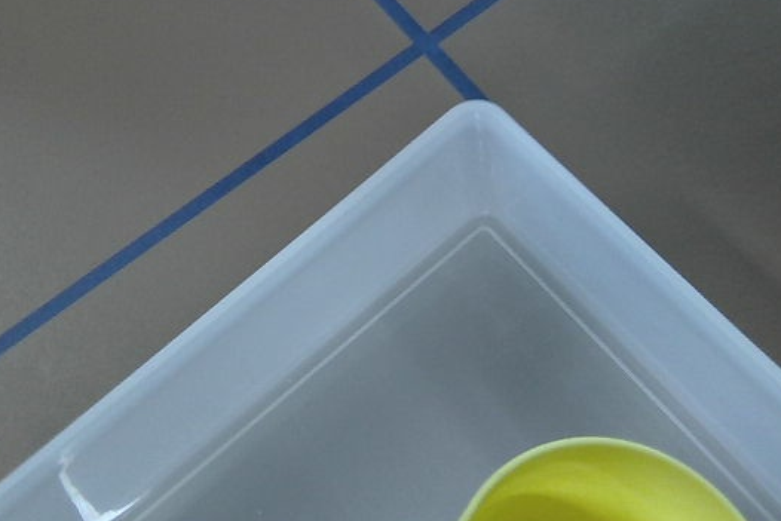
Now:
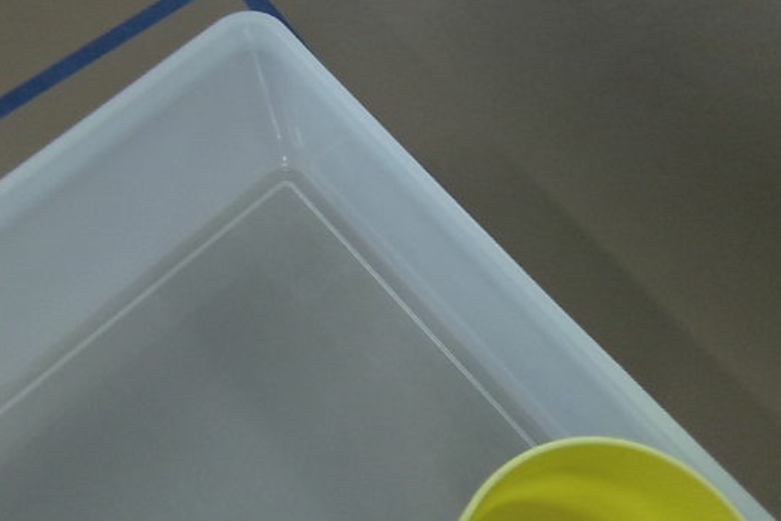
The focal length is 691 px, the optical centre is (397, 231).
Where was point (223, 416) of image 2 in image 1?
[439, 425]
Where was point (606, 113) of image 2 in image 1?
[776, 158]
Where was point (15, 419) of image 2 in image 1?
[275, 422]
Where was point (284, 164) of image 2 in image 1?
[483, 212]
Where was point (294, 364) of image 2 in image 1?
[497, 383]
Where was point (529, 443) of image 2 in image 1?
[711, 459]
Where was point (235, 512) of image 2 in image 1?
[453, 506]
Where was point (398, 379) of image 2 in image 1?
[589, 399]
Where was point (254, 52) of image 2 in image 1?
[477, 131]
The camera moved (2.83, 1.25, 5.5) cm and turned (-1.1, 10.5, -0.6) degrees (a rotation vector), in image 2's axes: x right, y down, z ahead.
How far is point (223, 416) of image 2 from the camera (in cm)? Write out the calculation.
Same point in image 1: (439, 425)
Lens distortion: small
Corrected for the turn = (439, 425) rotated by (1.1, -10.5, 0.6) degrees = (310, 412)
Shift in x = 310 - 223 = 87 px
Pixels from centre = 310 - 397 = -87 px
Depth = (focal length * move right - pixels from centre * move ahead) / shift = (691 * 2.83 - (-87) * 5.5) / 87 = (1955.53 - (-478.5)) / 87 = 2434.03 / 87 = 28.0 cm
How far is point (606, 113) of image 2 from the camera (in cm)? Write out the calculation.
Same point in image 1: (776, 158)
Lens distortion: small
Corrected for the turn = (776, 158) rotated by (1.1, -10.5, 0.6) degrees = (626, 154)
Shift in y = 154 - 113 = 41 px
Pixels from centre = 154 - 231 = -77 px
Depth = (focal length * move down - pixels from centre * move ahead) / shift = (691 * 1.25 - (-77) * 5.5) / 41 = (863.75 - (-423.5)) / 41 = 1287.25 / 41 = 31.4 cm
